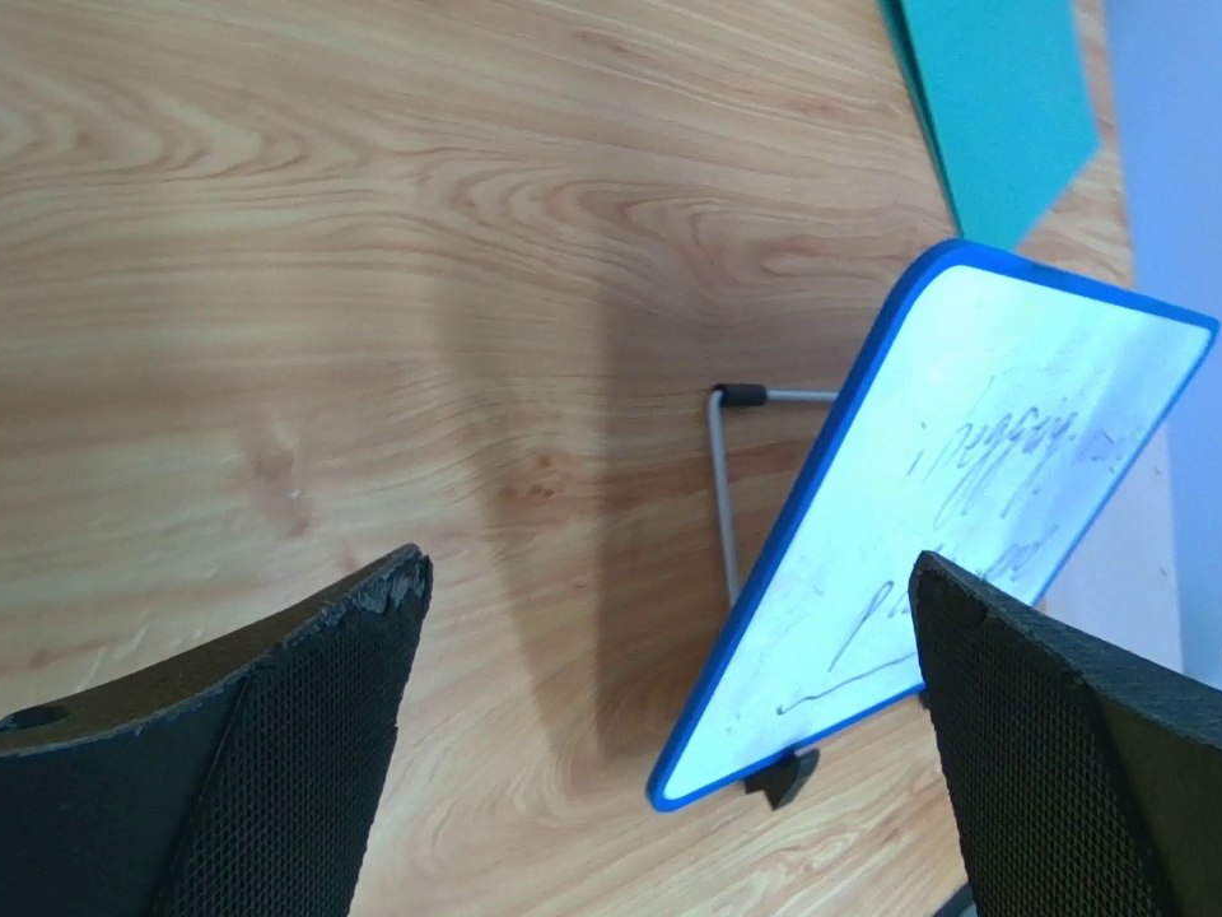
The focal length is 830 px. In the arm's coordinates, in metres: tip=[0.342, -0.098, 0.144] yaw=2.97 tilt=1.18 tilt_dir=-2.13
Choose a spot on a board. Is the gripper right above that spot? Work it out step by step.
Board: at (1022, 367)
Spot straight below the gripper: (362, 580)
Gap right in the picture ≈ 0.162 m
Gap up in the picture ≈ 0.071 m
Picture right, in the arm's axes = (cos(yaw), sin(yaw)) = (cos(2.97), sin(2.97)) = (-0.985, 0.171)
Picture up, in the arm's axes = (-sin(yaw), cos(yaw)) = (-0.171, -0.985)
Move = gap right * picture right + gap up * picture up = 0.162 * (-0.985, 0.171) + 0.071 * (-0.171, -0.985) = (-0.172, -0.042) m
New position = tip + move = (0.342, -0.098) + (-0.172, -0.042) = (0.170, -0.140) m
Length of the move = sqrt((-0.172)^2 + (-0.042)^2) = 0.177 m
Lined up (within 0.02 m)? 0.177 >= 0.02, so no
